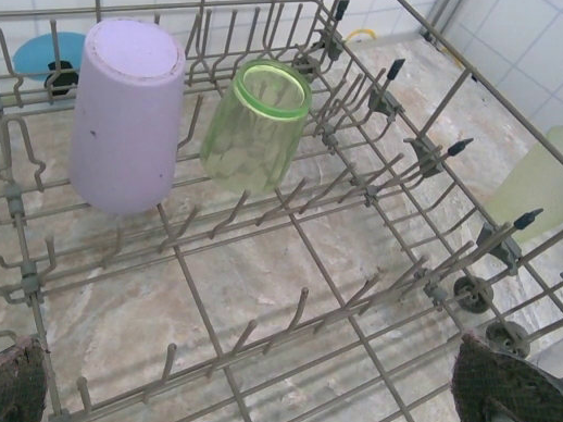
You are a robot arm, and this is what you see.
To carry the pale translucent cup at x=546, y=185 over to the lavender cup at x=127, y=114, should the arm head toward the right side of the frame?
No.
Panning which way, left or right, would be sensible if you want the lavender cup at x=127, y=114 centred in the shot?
Left.
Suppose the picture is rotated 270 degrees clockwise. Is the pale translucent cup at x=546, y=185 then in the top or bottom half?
Top.
